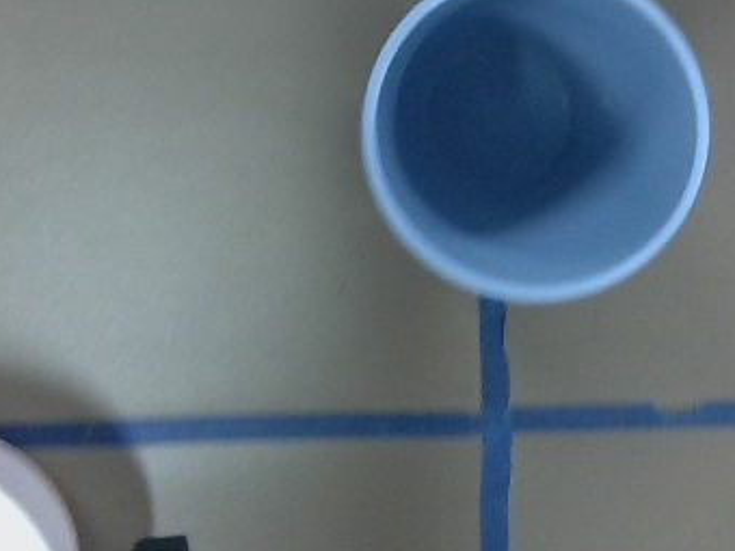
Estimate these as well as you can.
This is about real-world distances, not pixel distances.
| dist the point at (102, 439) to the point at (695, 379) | 209 mm |
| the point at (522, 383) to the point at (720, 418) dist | 71 mm |
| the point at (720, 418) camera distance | 353 mm |
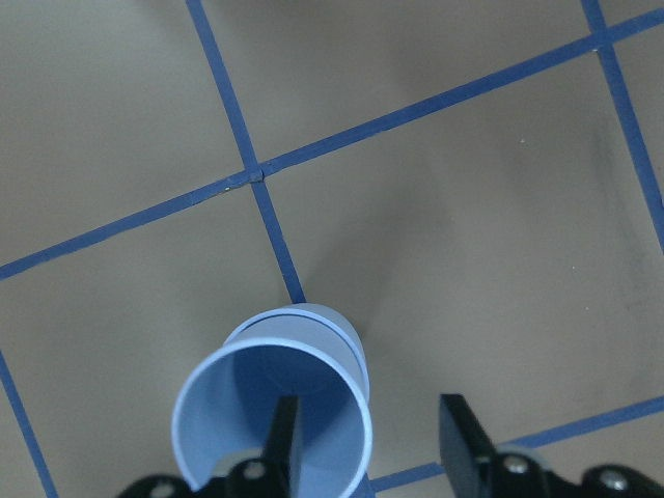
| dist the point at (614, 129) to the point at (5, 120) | 427 mm |
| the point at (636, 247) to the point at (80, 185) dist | 390 mm |
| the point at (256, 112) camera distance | 334 mm |
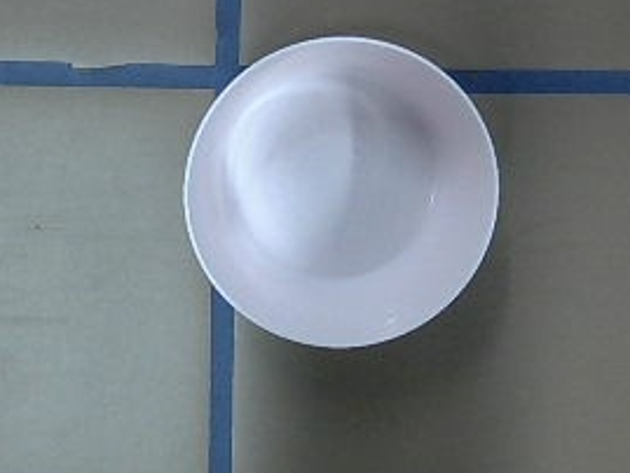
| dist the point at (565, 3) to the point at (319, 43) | 106 mm |
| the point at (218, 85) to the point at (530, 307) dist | 161 mm |
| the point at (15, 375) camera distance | 466 mm |
